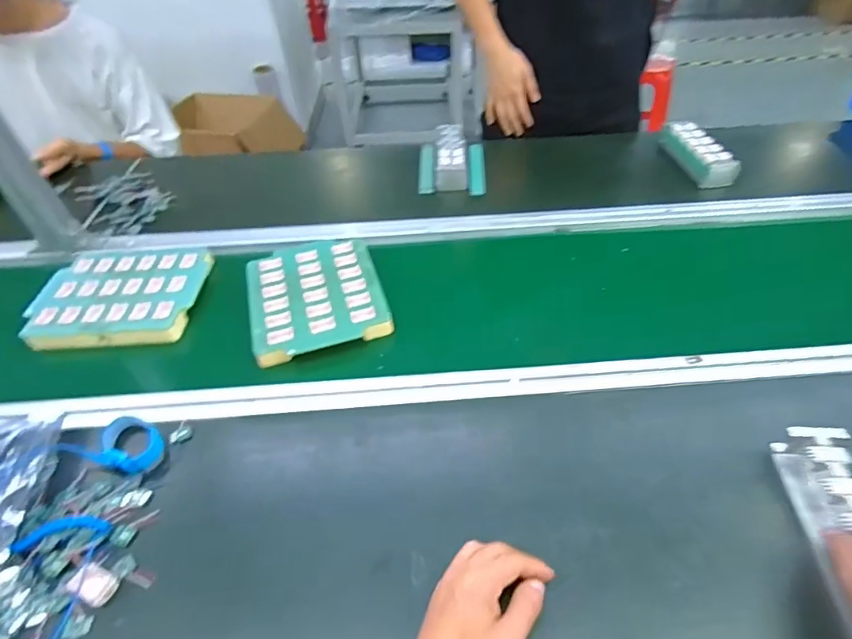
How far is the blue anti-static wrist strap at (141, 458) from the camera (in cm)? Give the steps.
Edges: (100, 445), (166, 445)
True size: about 7.2 cm
Size in the image = 166 - 100 = 66 px
Focal length: about 490 px
Depth = focal length * true size / size in the image = 490 * 7.2 / 66 = 53.5 cm
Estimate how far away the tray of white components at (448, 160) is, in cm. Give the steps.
Edges: (452, 124), (452, 191)
True size: about 13.4 cm
Size in the image = 191 - 124 = 67 px
Depth = focal length * true size / size in the image = 490 * 13.4 / 67 = 98.0 cm
